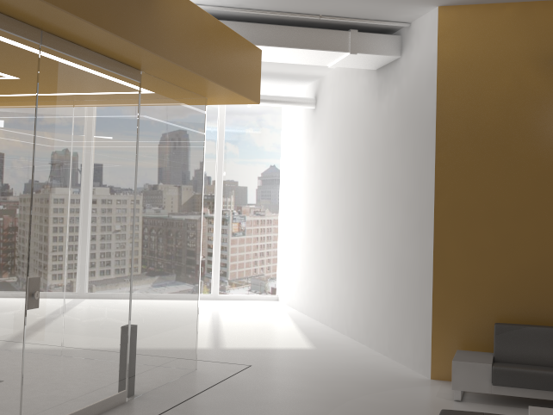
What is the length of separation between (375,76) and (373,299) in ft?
10.8

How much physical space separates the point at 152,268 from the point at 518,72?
4816 millimetres

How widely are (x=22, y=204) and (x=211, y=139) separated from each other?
36.2ft

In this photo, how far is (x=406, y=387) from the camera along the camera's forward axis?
28.6ft

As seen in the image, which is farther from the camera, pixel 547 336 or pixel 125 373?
pixel 547 336

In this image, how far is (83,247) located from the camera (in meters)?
6.70

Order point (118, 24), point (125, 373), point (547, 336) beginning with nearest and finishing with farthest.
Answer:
1. point (118, 24)
2. point (125, 373)
3. point (547, 336)

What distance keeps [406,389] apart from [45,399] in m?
4.11

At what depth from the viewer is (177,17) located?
7.21m

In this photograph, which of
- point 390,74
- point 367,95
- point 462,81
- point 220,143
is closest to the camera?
point 462,81

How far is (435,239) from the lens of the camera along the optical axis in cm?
924

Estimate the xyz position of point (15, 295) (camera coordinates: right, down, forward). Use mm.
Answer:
(-1990, 671, 5804)

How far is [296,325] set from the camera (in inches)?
527

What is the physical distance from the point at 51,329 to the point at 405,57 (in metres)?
6.16

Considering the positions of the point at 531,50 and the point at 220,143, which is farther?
the point at 220,143

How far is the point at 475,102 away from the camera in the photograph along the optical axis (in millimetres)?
9138

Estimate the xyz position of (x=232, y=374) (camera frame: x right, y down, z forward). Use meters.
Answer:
(-0.52, 1.96, 9.08)

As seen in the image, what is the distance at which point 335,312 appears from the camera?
42.5 feet

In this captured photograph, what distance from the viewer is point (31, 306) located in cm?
600

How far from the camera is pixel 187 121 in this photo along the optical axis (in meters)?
8.73

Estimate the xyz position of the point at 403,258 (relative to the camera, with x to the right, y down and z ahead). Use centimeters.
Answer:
(167, 67, 1014)

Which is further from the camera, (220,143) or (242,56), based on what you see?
(220,143)

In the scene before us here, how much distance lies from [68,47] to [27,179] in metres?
1.23
